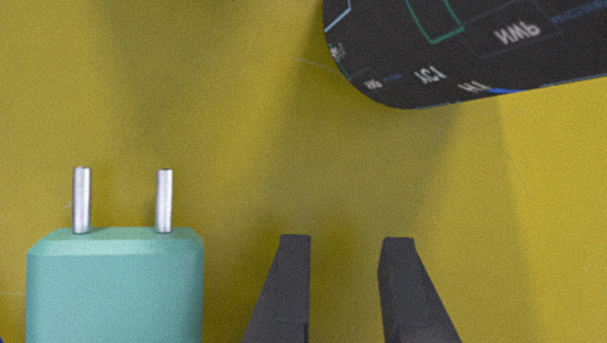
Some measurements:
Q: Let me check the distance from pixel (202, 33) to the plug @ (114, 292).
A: 71 millimetres
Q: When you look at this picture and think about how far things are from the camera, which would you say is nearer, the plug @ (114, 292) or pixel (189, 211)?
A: the plug @ (114, 292)
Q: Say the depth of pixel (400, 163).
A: 143 millimetres
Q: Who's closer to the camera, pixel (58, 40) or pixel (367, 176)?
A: pixel (58, 40)
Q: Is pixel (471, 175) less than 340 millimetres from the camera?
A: yes
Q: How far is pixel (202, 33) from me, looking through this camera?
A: 128 millimetres
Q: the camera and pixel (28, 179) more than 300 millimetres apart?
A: no
